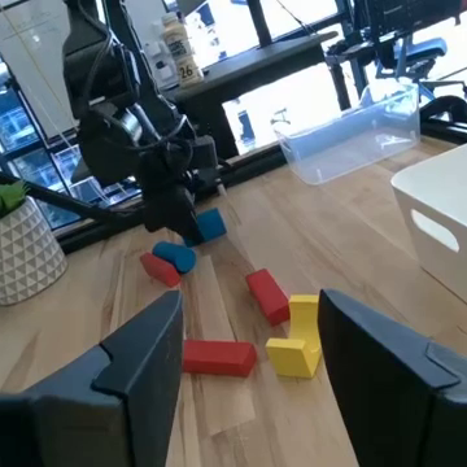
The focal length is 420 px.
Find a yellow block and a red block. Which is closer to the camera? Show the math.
Yellow block: pixel (295, 352), depth ≈ 30.1 cm
Red block: pixel (212, 357), depth ≈ 34.7 cm
Comparison: 30.1 < 34.7
Closer to the camera: yellow block
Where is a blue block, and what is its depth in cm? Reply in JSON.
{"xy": [209, 219], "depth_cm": 57.6}
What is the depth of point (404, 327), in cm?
8.1
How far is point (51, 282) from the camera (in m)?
0.655
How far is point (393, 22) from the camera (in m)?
2.364
